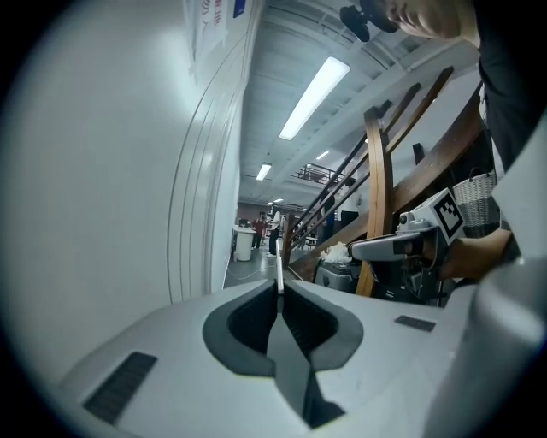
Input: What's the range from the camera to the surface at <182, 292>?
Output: Roughly 33.5 centimeters.
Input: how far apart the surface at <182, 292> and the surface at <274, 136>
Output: Roughly 238.1 centimeters.
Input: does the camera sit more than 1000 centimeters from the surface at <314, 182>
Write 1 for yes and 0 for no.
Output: 0
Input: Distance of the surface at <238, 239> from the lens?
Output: Roughly 312.7 centimeters.
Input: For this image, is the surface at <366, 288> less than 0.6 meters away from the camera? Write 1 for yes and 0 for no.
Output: 0
